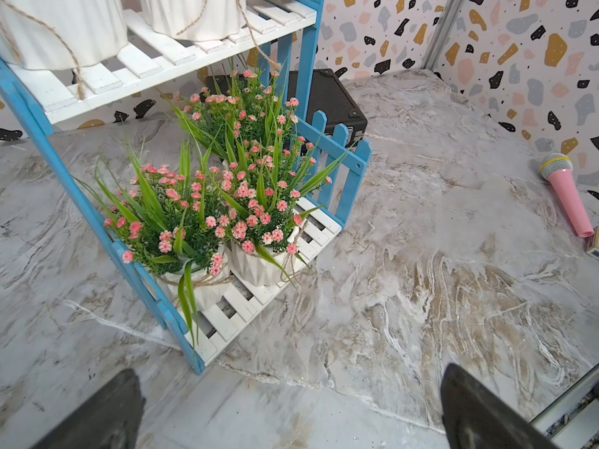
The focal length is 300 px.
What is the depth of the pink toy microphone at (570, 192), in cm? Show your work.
True size ≈ 16.3 cm
Edges: (548, 155), (593, 229)
Apparent size = sqrt((593 - 548)^2 + (229 - 155)^2) = 87 px
Depth = focal length * true size / apparent size = 300 * 16.3 / 87 = 56.2 cm
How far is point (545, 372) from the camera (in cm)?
39.4
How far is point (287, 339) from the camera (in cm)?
38.3
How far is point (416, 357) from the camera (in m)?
0.387
